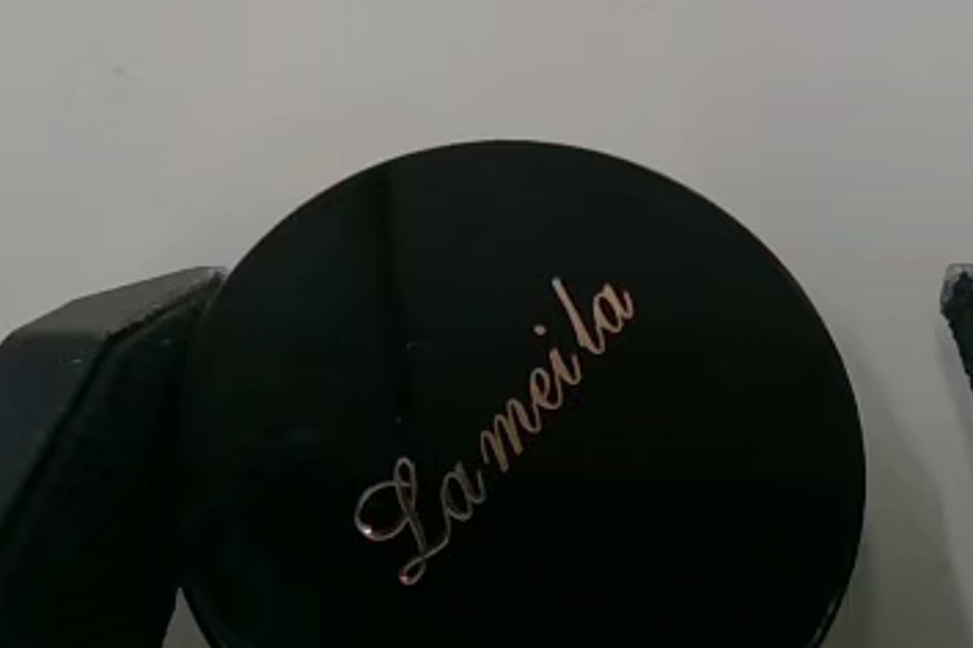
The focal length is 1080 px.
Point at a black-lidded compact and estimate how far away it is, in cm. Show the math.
Location: (523, 468)
Opposite edges: (182, 477), (864, 477)
Apparent span = 864 - 182 = 682 px
Real span ≈ 4.8 cm
Distance = focal length * real span / apparent span = 1080 * 4.8 / 682 = 7.6 cm
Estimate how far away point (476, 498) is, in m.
0.073
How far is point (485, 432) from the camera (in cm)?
7.6
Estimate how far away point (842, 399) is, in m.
0.078
